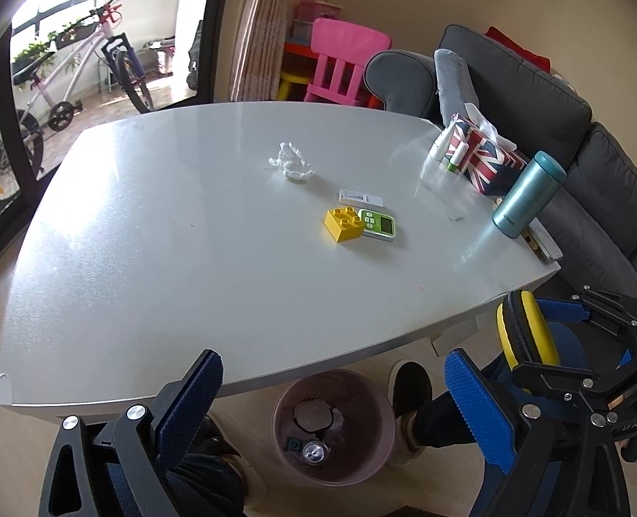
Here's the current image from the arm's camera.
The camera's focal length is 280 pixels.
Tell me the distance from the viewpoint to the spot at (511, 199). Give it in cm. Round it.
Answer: 37
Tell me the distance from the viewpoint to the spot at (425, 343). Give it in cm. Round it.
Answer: 74
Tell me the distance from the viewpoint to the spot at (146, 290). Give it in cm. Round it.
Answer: 22
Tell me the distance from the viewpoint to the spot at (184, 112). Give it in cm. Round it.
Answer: 44
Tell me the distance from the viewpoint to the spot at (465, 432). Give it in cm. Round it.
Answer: 32
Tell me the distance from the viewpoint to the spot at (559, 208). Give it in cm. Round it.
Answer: 63
